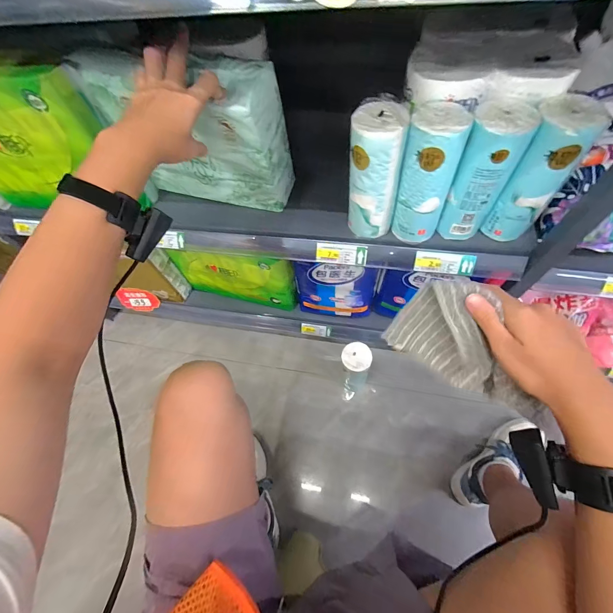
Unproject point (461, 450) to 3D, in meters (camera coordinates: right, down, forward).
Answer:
(0.394, 0.368, 0.763)

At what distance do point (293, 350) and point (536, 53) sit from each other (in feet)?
2.686

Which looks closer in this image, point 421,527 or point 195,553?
point 195,553

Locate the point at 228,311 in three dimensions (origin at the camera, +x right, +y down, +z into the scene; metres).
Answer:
(-0.257, 0.016, 0.987)

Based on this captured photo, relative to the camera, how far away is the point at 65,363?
0.285 m

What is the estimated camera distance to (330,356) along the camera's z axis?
3.025ft

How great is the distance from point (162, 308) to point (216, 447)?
646 millimetres

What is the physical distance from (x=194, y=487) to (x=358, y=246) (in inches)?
18.51

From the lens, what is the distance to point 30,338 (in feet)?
0.855

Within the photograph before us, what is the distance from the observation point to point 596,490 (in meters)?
0.261

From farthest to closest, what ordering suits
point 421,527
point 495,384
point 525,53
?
point 421,527, point 525,53, point 495,384

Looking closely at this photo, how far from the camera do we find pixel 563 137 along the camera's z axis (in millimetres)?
371

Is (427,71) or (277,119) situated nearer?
(427,71)

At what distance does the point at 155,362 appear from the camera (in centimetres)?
95.0

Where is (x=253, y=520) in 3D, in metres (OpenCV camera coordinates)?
(-0.079, 0.317, 0.443)

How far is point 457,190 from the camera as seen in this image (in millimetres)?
465

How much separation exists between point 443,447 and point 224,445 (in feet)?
1.998

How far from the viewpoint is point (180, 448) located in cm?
42.7

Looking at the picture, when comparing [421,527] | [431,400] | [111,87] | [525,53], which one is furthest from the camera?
[431,400]

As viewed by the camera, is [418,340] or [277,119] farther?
[277,119]

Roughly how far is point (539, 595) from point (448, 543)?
511 mm

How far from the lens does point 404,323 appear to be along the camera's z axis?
399 millimetres

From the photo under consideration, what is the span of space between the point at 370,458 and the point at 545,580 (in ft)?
1.796
